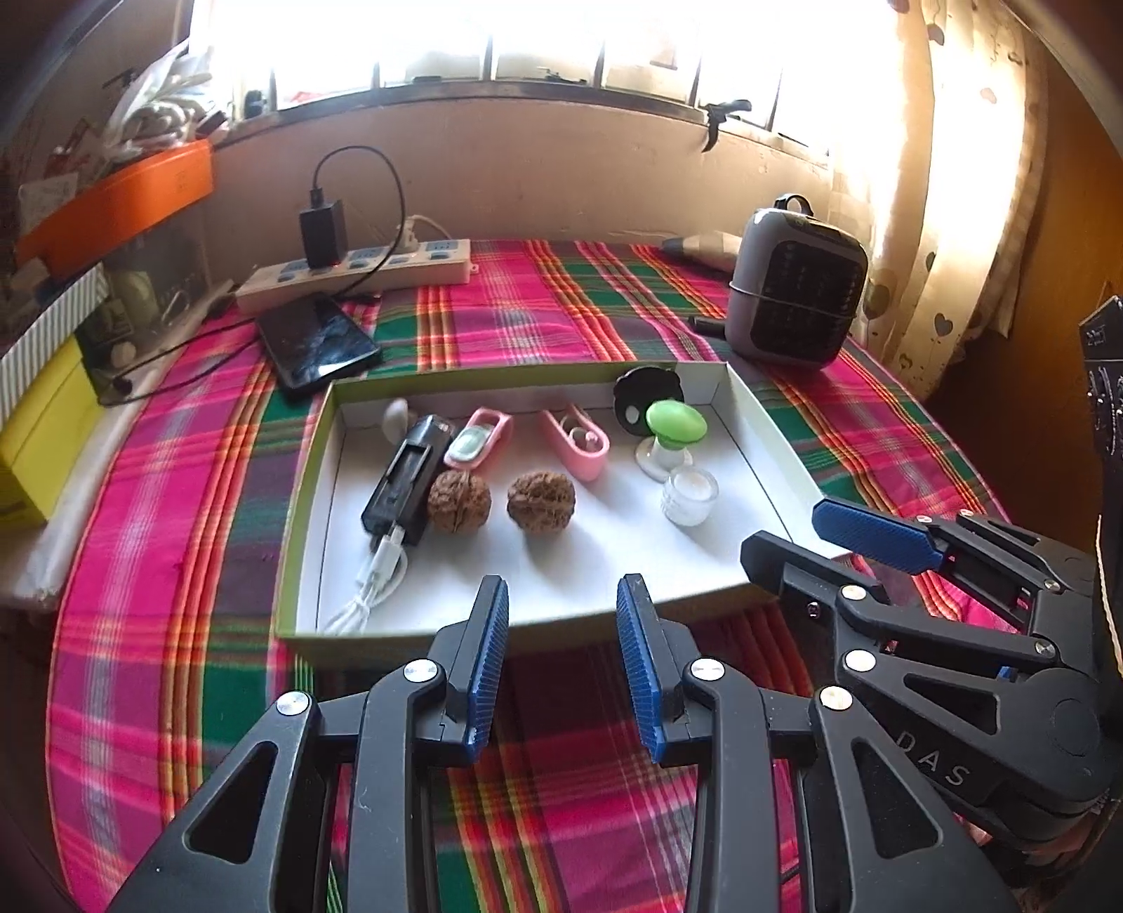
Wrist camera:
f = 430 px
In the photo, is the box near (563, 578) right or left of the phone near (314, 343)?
right
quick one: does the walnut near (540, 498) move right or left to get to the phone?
left
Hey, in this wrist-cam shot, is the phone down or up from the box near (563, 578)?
up
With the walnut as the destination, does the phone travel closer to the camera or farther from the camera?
closer
